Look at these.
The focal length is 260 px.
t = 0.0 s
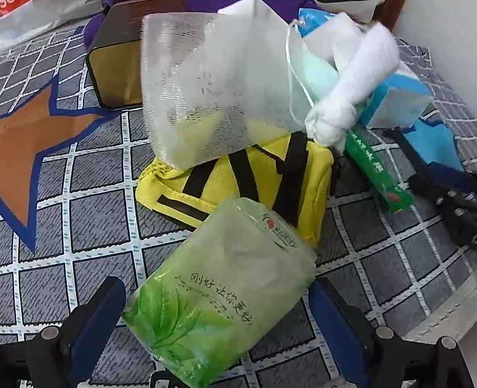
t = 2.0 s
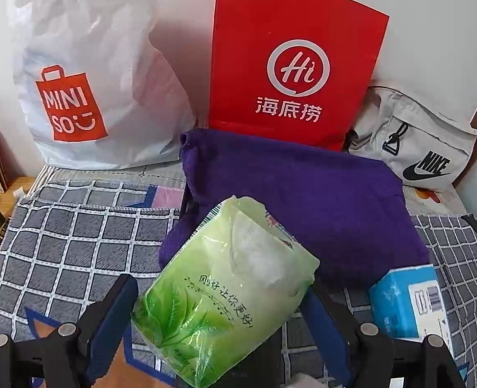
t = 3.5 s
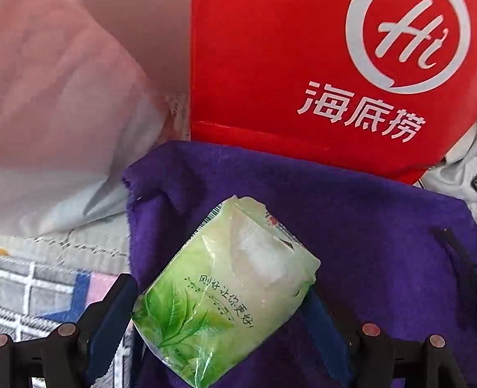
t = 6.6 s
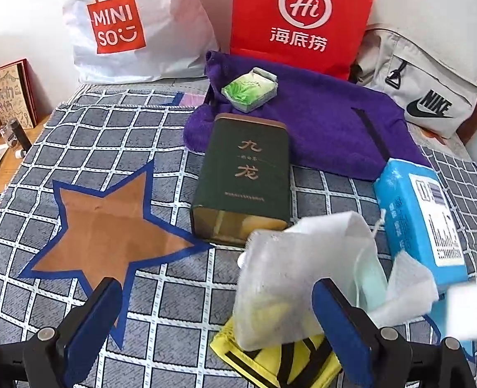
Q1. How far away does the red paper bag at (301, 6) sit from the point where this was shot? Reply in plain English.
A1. It's roughly 31.7 centimeters from the lens.

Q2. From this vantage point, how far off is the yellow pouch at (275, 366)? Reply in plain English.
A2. Its depth is about 16.2 centimeters.

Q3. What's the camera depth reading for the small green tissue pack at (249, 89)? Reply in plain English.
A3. 34.5 centimeters, roughly.

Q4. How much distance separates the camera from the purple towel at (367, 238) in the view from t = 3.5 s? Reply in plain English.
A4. The purple towel at (367, 238) in the view from t = 3.5 s sits about 19.8 centimeters away.

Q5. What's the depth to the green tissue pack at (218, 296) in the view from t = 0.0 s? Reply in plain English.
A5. The depth is 9.4 centimeters.

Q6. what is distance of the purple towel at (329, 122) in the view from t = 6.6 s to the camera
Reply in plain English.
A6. About 37.2 centimeters from the camera.

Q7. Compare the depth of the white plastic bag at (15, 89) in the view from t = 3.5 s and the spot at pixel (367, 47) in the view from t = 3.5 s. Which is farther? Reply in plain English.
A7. the spot at pixel (367, 47) in the view from t = 3.5 s

